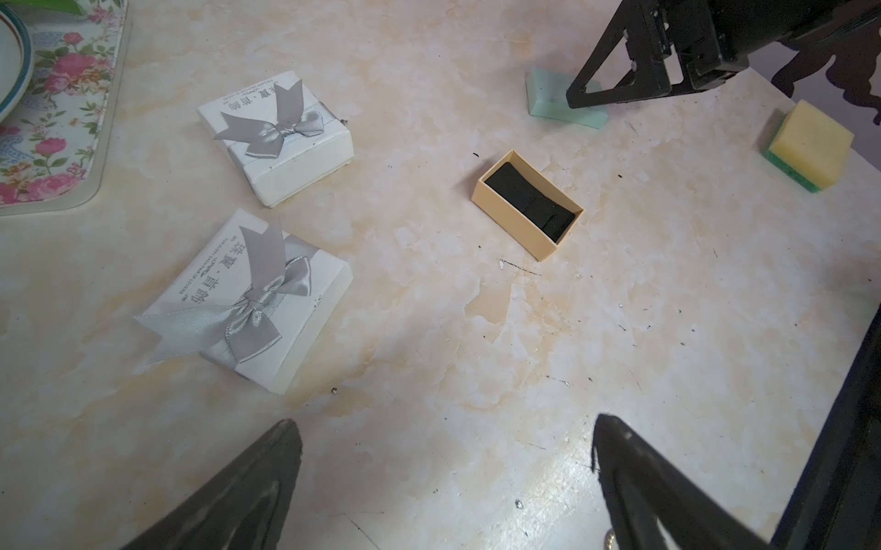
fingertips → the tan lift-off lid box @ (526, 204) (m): 0.20
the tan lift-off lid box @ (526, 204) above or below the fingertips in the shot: above
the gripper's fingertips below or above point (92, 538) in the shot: above
